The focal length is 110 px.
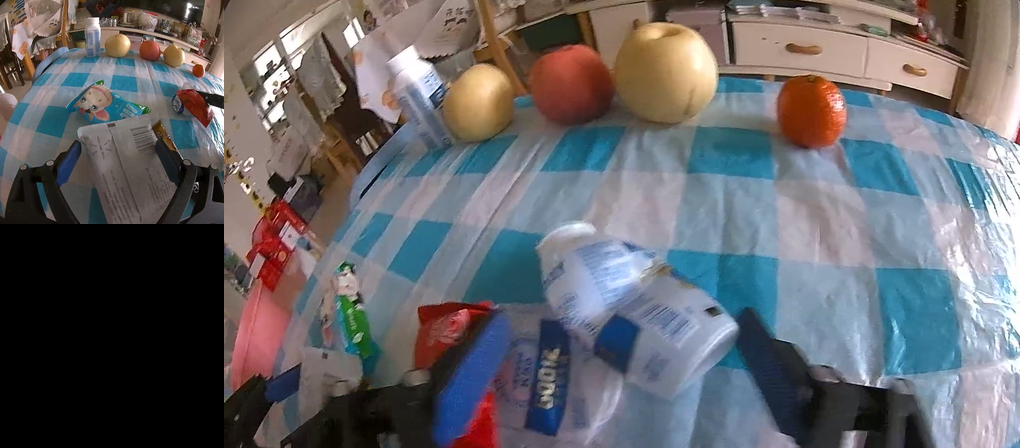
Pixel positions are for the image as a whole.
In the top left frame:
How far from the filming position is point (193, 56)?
3.230 ft

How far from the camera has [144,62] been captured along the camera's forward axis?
29.4 cm

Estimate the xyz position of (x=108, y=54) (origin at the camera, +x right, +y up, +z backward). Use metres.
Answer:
(-0.014, 0.185, -0.302)

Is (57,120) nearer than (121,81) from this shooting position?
Yes

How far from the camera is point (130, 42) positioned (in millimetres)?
1017

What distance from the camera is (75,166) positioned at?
114 millimetres

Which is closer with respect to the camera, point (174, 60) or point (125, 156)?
point (125, 156)

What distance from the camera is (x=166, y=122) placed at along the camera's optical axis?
15.8cm

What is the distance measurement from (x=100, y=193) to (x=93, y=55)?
0.35m

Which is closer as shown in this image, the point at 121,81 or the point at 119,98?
the point at 119,98

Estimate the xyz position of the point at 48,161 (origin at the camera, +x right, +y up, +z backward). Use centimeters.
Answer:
(-5.3, -4.0, -6.9)

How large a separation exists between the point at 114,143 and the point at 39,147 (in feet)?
0.37

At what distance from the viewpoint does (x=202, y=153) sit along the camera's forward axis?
11.8 cm

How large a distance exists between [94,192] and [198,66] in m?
0.44

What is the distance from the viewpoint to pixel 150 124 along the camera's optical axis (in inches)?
4.86

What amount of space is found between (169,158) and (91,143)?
3.14 inches

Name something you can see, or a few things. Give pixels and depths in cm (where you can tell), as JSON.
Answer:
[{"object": "upright white bottle", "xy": [92, 38], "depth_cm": 25.2}, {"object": "barcode", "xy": [143, 138], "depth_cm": 11.3}, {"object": "gold wrapper", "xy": [163, 136]}, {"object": "blue cartoon snack bag", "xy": [102, 107], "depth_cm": 14.4}]

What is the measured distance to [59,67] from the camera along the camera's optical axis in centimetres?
26.9
